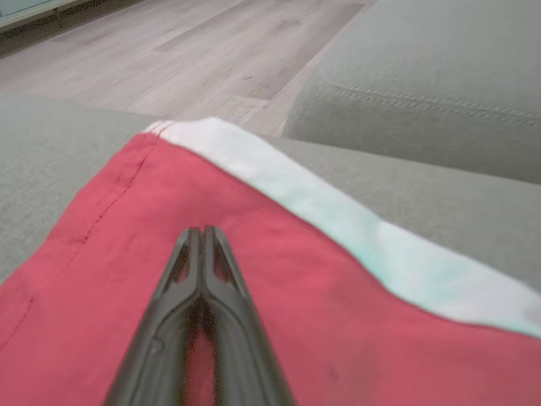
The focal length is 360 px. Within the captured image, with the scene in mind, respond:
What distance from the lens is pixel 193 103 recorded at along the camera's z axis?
1135 millimetres

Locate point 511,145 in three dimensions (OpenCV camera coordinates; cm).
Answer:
(21.6, -5.2, 36.9)

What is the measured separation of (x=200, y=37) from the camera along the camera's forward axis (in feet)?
5.46

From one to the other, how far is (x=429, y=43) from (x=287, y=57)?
41.56 inches

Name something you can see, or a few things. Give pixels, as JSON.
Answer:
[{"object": "white band", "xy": [384, 253]}, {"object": "garment", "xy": [81, 326]}]

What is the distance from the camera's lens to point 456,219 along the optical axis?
19.1 centimetres

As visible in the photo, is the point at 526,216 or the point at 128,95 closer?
the point at 526,216

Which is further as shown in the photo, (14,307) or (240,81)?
(240,81)

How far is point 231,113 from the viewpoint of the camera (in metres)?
1.07

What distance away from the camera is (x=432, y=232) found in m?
0.18

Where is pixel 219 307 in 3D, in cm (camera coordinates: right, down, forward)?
(-1.1, 2.2, 7.4)

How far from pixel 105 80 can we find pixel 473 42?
126.2cm

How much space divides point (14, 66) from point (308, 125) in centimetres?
171.4

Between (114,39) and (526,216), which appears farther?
(114,39)

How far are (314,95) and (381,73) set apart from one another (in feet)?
0.24

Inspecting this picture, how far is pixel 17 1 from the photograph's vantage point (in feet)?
5.18

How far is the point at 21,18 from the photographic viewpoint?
158.8 centimetres

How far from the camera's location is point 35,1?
1.65m
